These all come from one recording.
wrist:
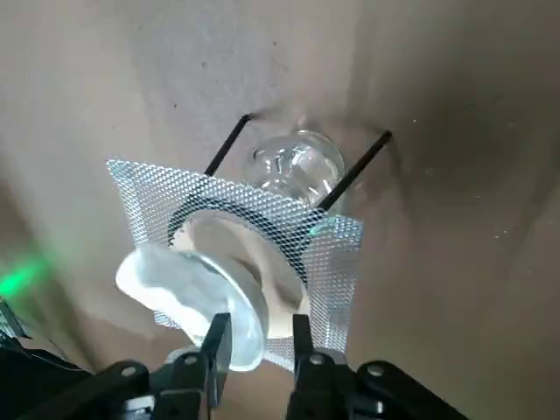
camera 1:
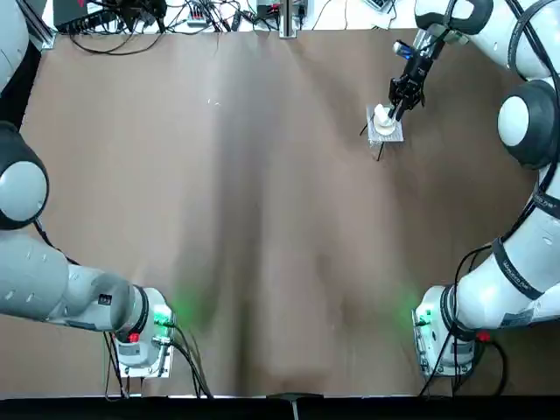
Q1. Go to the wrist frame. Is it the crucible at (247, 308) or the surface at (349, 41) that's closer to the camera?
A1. crucible at (247, 308)

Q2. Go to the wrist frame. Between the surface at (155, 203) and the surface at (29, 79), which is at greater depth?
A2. surface at (29, 79)

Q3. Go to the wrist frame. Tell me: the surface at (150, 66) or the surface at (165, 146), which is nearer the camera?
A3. surface at (150, 66)

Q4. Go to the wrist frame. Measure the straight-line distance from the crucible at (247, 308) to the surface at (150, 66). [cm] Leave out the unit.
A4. 22.8

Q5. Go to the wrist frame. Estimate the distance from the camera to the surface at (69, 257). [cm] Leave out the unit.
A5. 53.3

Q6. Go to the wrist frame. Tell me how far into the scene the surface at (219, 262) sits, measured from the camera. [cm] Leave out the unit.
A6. 15.2

